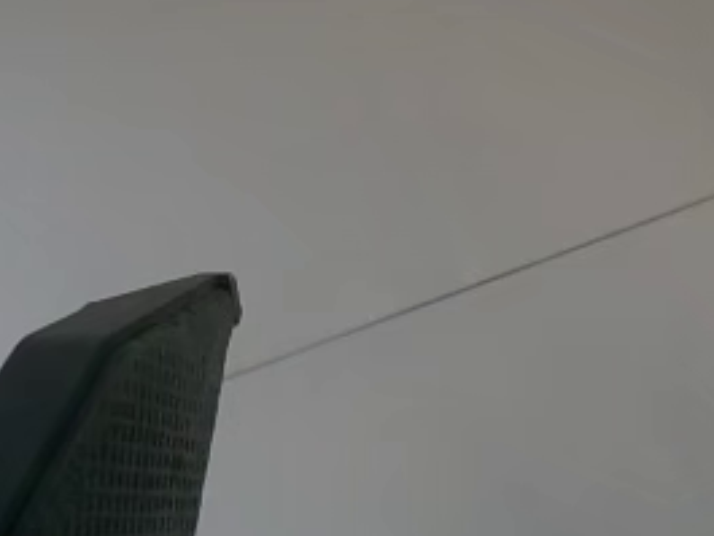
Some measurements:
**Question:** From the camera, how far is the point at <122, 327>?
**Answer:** 8.2 cm

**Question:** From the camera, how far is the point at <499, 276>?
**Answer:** 30.4 cm

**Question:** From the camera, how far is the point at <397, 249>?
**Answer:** 32.4 cm

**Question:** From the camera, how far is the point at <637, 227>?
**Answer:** 29.8 cm

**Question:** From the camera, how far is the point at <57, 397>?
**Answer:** 7.4 cm

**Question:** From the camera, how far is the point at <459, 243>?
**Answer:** 31.7 cm

